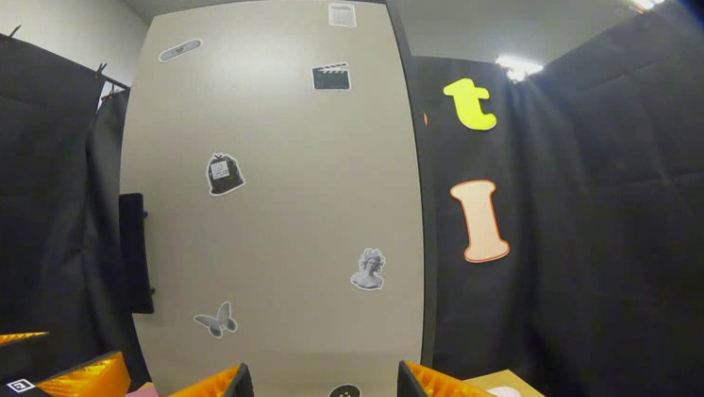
Input: How much depth separates the grey cabinet door at pixel <300, 197> from the point at <549, 312>? Tell me briefly.
Output: Depth difference is 19.0 inches.
Input: depth of the point at <158, 303>
Tell me briefly.
Output: Roughly 10.4 inches.
Input: I'd like to know the distance between the grey cabinet door at pixel <300, 197> and the black vertical handle at pixel <133, 252>. Tell me briefly.
Output: ~7.9 inches
Input: What's the camera depth reading for the point at <205, 188>? Tell me briefly.
Output: 11.5 inches from the camera.
Input: Tell me how far it is between the point at <545, 243> and the point at <549, 312>. Tell me briefly.
Output: Roughly 10.6 inches in a straight line.
Input: Could you tell me how far apart the point at <282, 212> and the point at <408, 78> really are? Tell me briefly.
Output: Around 9.9 inches, point to point.
Input: Need the farther of the point at <545, 243> and the black vertical handle at pixel <133, 252> from the camera. Tell me briefly.
Output: The point at <545, 243> is further away.
